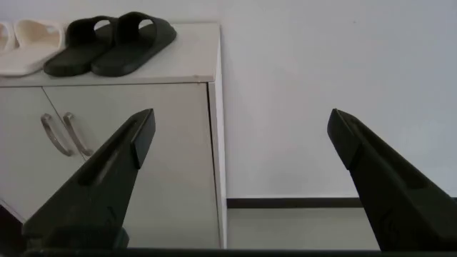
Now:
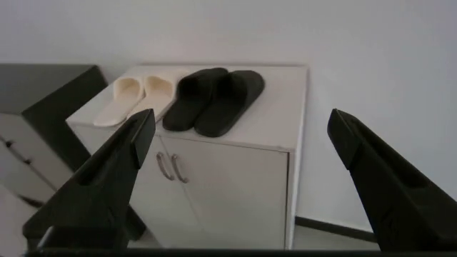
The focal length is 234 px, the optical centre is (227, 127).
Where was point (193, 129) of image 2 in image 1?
[89, 73]
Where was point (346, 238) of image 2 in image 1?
[276, 209]
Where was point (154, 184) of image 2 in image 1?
[47, 169]
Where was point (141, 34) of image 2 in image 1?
out of view
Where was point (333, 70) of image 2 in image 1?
[244, 27]
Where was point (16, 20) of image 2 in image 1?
out of view
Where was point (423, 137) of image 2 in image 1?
[326, 93]
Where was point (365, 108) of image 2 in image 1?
[277, 68]
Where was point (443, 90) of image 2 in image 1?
[335, 45]
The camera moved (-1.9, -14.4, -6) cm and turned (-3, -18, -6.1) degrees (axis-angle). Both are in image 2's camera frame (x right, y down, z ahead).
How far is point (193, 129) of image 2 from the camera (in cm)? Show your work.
Same point in image 1: (89, 73)
Lens distortion: small
With the camera's turn undone = (89, 73) rotated by (3, 18, 6.1) degrees = (180, 58)
Parallax in y = 58 - 129 = -71 px
Pixels from centre = 58 - 127 = -69 px
Depth = (focal length * move down - pixels from centre * move ahead) / parallax = (234 * (-14.4) - (-69) * (-6)) / (-71) = (-3369.6 - 414) / (-71) = -3783.6 / (-71) = 53.3 cm
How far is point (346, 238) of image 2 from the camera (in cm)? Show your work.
Same point in image 1: (276, 209)
Lens distortion: small
With the camera's turn undone = (276, 209) rotated by (3, 18, 6.1) degrees = (349, 214)
Parallax in y = 214 - 238 = -24 px
Pixels from centre = 214 - 127 = 87 px
Depth = (focal length * move down - pixels from centre * move ahead) / parallax = (234 * (-14.4) - 87 * (-6)) / (-24) = (-3369.6 - (-522)) / (-24) = -2847.6 / (-24) = 118.6 cm
